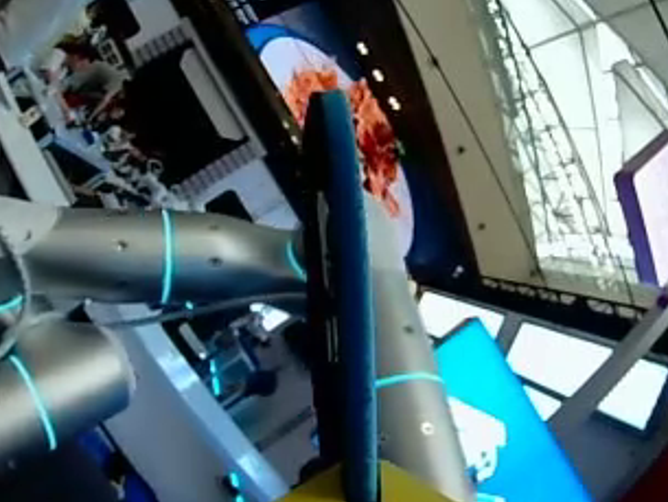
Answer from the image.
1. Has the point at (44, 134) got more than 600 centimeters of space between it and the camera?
No
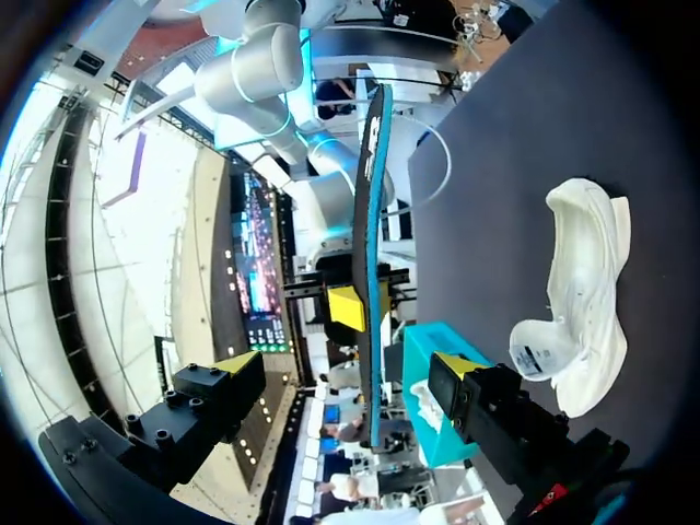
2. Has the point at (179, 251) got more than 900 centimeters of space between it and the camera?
No
